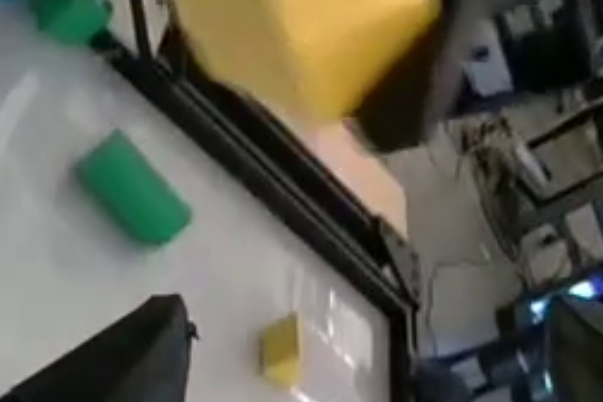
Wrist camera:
Q: Starting at the green cylinder located at (144, 206) in the picture, which horizontal direction leads away from the yellow block located at (297, 34), left or right?
A: Left
Q: Suppose I flip the picture like a mirror. Where does the yellow block located at (297, 34) land relative to the green cylinder located at (144, 206): right or left?
A: Left
Q: Pulled directly away from the camera, would the green cylinder located at (144, 206) lead the way ahead of the yellow block located at (297, 34)?
A: Yes
Q: With y growing downward, would a filter keeping objects whose y is greater than the y of the yellow block located at (297, 34) keep the green cylinder located at (144, 206)?
A: Yes
